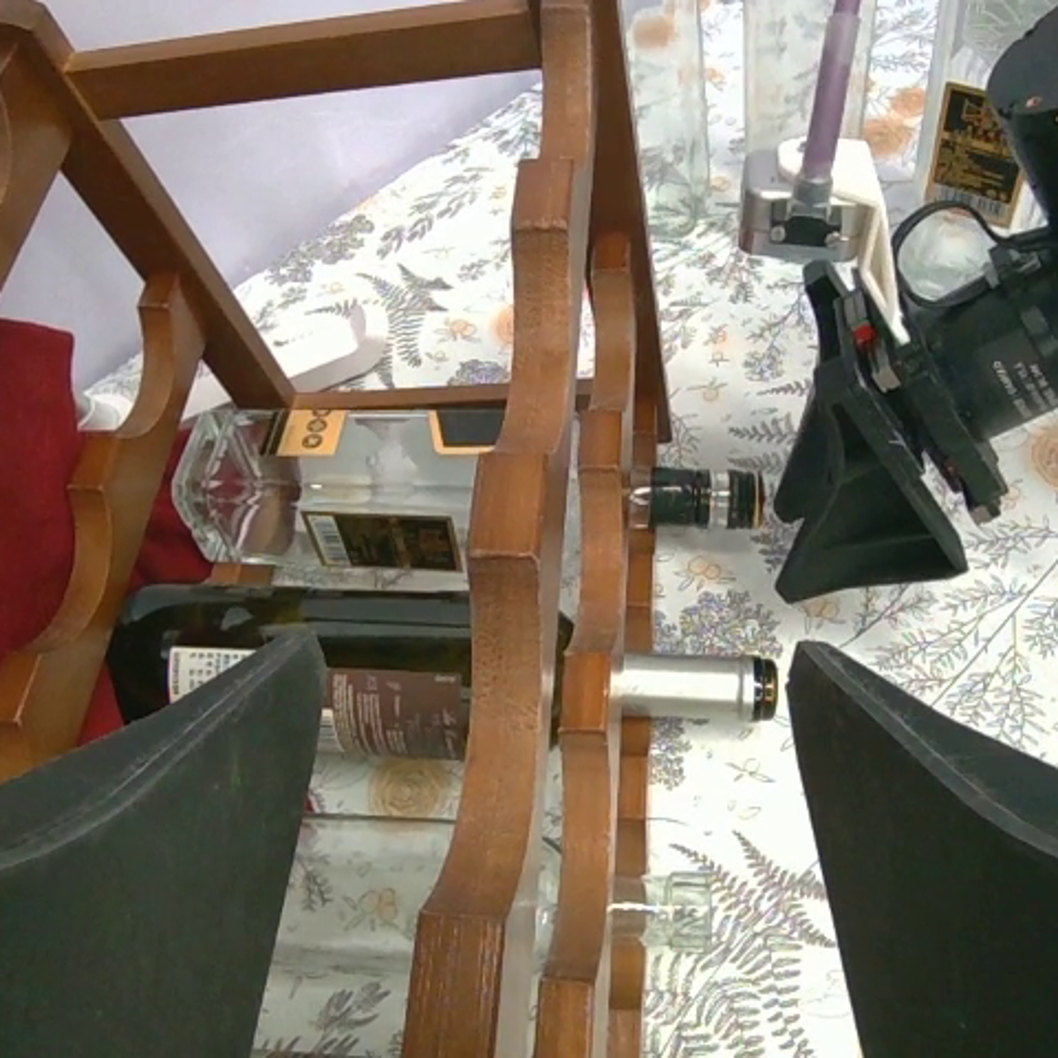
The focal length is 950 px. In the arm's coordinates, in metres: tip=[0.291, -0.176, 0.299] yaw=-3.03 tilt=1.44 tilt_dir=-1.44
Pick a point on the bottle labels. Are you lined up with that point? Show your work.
Bottle labels: at (382, 538)
Going straight down, the gripper lands at: (685, 955)
Gap right in the image ≈ -0.128 m
Gap up in the image ≈ 0.178 m
Image right, in the arm's axes = (cos(yaw), sin(yaw)) = (cos(-3.03), sin(-3.03)) = (-0.994, -0.111)
Image up, in the arm's axes = (-sin(yaw), cos(yaw)) = (0.111, -0.994)
Move = gap right · image right + gap up · image up = -0.128 · (-0.994, -0.111) + 0.178 · (0.111, -0.994) = (0.147, -0.163) m
Target = tip + move = (0.291, -0.176) + (0.147, -0.163) = (0.438, -0.339) m
Length of the move = √(0.147² + (-0.163)²) = 0.219 m
Lined up (within 0.02 m)? 0.219 ≥ 0.02, so no
